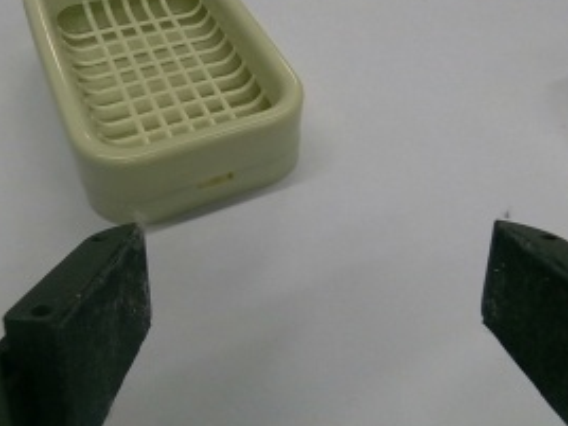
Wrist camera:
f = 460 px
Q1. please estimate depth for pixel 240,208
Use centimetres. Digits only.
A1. 18

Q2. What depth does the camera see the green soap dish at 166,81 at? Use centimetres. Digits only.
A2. 19

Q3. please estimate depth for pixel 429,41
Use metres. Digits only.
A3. 0.25

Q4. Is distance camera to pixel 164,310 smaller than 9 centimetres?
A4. No.

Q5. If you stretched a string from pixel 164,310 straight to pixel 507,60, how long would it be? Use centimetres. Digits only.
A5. 22

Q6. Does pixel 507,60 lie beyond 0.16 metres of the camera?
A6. Yes.

